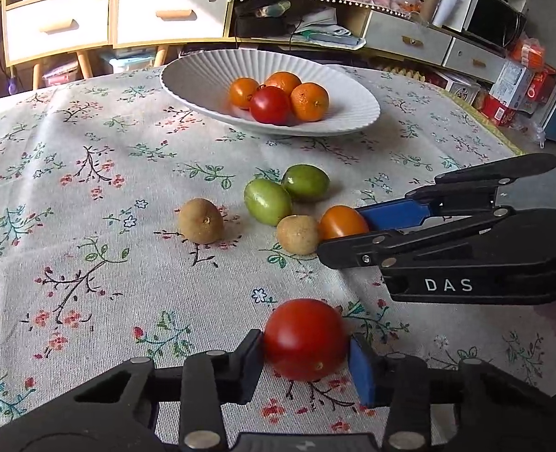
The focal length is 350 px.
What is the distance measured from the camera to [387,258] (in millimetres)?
140

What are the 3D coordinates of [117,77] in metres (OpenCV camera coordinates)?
(-0.201, -0.187, 0.371)

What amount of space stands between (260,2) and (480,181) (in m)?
1.090

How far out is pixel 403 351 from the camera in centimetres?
16.5

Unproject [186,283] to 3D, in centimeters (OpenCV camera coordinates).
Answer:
(-5.0, 3.0, 18.1)

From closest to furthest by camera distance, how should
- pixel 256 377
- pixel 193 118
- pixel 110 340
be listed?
pixel 256 377
pixel 110 340
pixel 193 118

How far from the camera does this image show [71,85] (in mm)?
346

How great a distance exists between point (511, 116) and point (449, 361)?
198.5 centimetres

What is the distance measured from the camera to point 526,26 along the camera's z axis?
1.254 meters

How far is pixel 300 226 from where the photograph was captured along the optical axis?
7.79 inches

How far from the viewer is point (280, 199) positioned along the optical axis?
8.29 inches

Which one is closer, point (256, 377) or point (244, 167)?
point (256, 377)

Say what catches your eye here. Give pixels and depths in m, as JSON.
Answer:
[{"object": "red tomato", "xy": [305, 339], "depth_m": 0.129}]

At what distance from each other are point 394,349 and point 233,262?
0.329 feet

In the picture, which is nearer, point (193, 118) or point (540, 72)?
point (193, 118)

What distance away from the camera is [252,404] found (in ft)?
0.455

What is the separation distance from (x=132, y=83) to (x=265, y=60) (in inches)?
6.13

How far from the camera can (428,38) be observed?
123.9cm
